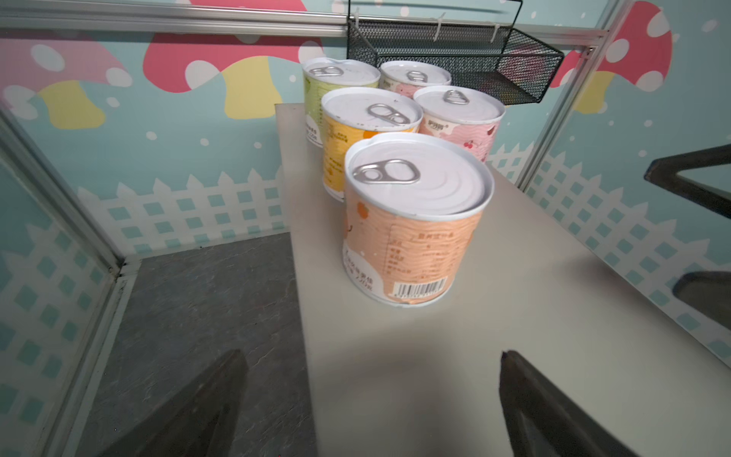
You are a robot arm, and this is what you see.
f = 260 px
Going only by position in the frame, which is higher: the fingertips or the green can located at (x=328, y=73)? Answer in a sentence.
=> The green can located at (x=328, y=73) is higher in the frame.
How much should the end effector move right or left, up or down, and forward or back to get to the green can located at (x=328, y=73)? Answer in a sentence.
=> The green can located at (x=328, y=73) is 3.6 cm to the left, 9.5 cm up and 20.8 cm forward.
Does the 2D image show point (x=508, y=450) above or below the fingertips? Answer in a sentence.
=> Point (x=508, y=450) appears below the fingertips in the 2D image.
